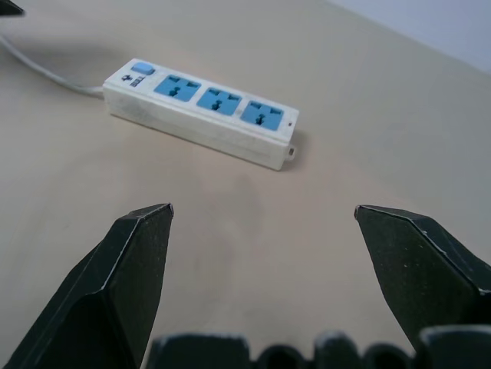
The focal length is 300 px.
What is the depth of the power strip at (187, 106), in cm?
26.6
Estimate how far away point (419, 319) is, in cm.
7.1
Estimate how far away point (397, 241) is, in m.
0.08
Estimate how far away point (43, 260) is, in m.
0.19
